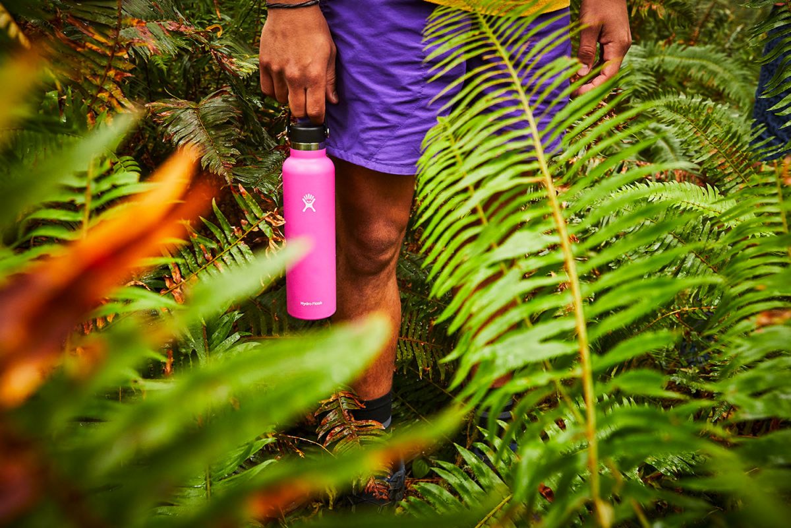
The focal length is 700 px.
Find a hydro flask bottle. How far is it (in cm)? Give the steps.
Pixel: (310, 222)
Edge pixels: (307, 124), (313, 317)
Size in pixels = sqrt((313 - 307)^2 + (317 - 124)^2) = 193 px
Actual size: about 28.5 cm
Depth = focal length * actual size / size in pixels = 700 * 28.5 / 193 = 103.4 cm
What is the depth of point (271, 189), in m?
1.139
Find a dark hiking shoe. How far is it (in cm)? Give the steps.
Pixel: (382, 490)
Edge pixels: (352, 506), (406, 476)
Size in pixels = sqrt((406 - 352)^2 + (506 - 476)^2) = 62 px
Actual size: about 9.7 cm
Depth = focal length * actual size / size in pixels = 700 * 9.7 / 62 = 109.5 cm
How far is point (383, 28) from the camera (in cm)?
100.5
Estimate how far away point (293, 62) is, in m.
0.975
